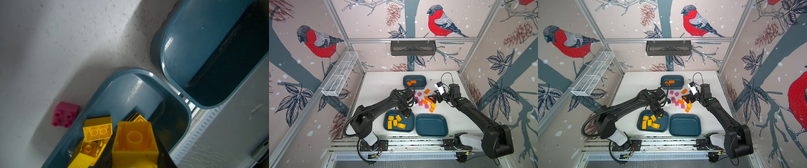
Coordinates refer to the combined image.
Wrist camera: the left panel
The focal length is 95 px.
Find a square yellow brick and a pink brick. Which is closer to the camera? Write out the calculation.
Square yellow brick: at (134, 143), depth ≈ 8.0 cm
Pink brick: at (64, 114), depth ≈ 15.4 cm
Compare the depths: 8.0 < 15.4
Answer: square yellow brick
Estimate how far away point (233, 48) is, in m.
0.19
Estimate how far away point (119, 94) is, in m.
0.18
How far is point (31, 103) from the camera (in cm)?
15.6
